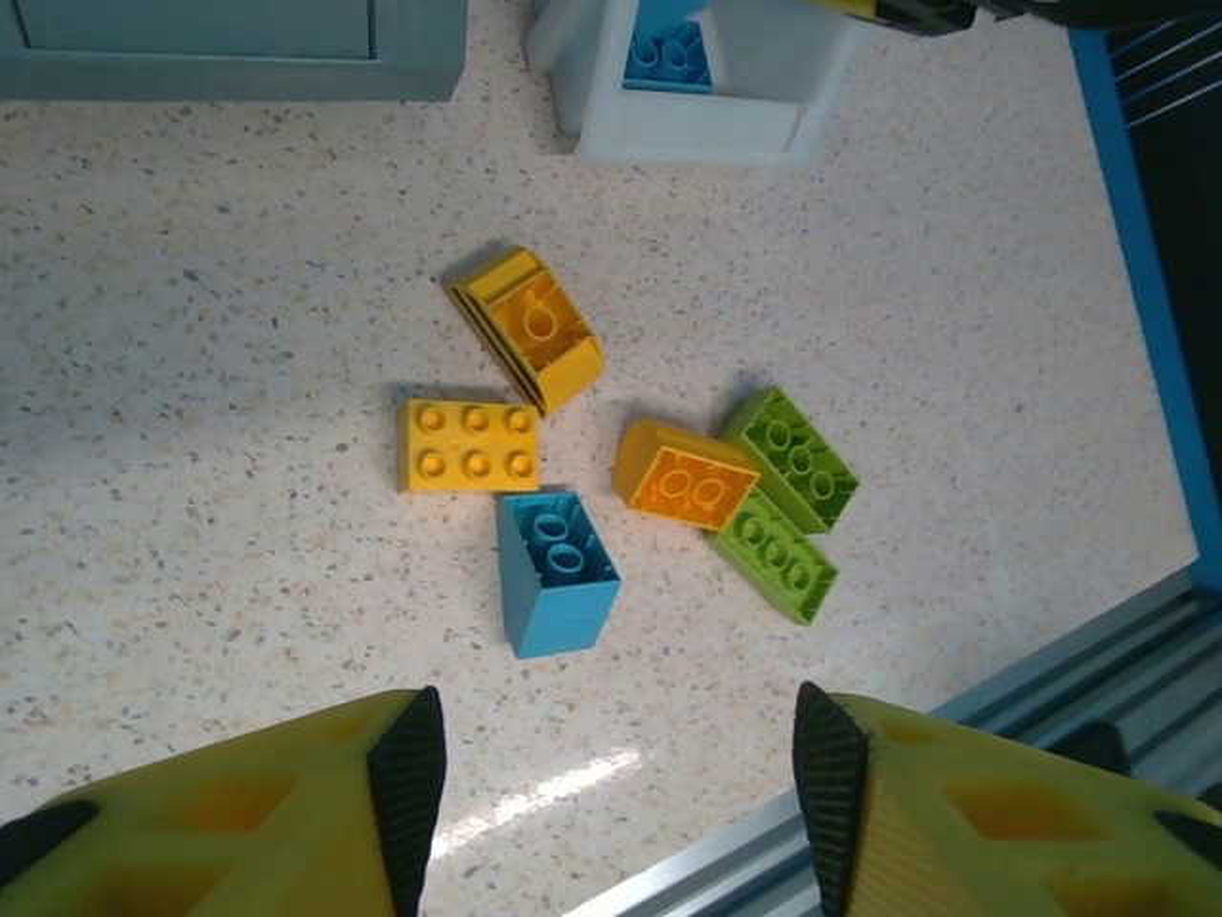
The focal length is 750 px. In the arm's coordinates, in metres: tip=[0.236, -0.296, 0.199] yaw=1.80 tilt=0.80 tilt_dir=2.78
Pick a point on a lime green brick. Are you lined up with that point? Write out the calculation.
Lime green brick: at (808, 478)
Where the gripper would land, going straight down: (353, 634)
Error right in the image ≈ 0.188 m
Error up in the image ≈ 0.064 m
Image right, in the arm's axes = (cos(yaw), sin(yaw)) = (cos(1.80), sin(1.80)) = (-0.227, 0.974)
Image up, in the arm's axes = (-sin(yaw), cos(yaw)) = (-0.974, -0.227)
Move = error right · image right + error up · image up = 0.188 · (-0.227, 0.974) + 0.064 · (-0.974, -0.227) = (-0.105, 0.169) m
Target = tip + move = (0.236, -0.296) + (-0.105, 0.169) = (0.131, -0.127) m
Distance to move = √((-0.105)² + 0.169²) = 0.199 m
Lined up (within 0.02 m)? 0.199 ≥ 0.02, so no
